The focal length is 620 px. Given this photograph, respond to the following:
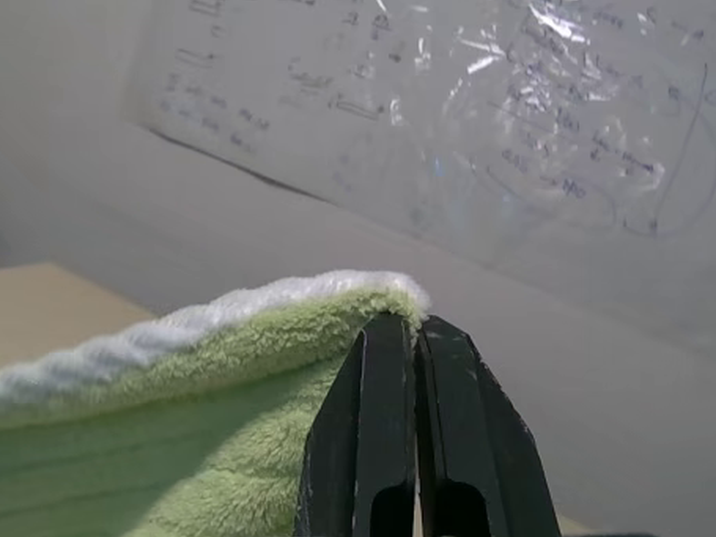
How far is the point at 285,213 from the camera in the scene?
1149 millimetres

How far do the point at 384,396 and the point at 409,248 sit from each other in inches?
39.60

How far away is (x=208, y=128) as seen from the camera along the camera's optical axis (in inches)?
46.18

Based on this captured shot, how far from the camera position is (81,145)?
4.094 feet

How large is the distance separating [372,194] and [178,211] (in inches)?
15.33

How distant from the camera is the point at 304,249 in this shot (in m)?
1.15

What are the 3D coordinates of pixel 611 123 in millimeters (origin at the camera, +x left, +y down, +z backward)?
(-405, -231, -1002)

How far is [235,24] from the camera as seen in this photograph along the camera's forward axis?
44.91 inches

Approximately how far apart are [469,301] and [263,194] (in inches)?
16.71

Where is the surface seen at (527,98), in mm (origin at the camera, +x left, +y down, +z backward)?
(-279, -278, -1029)

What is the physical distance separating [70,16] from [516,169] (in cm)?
92.5

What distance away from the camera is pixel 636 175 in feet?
3.28

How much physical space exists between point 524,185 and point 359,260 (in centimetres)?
31.2

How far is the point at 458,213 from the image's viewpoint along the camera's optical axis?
1.07 meters

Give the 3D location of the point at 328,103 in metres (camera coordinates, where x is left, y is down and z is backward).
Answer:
(0.054, -0.293, -1.110)

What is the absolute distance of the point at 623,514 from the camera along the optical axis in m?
1.05

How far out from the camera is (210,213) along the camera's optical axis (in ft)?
3.90

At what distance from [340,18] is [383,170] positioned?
0.913 ft
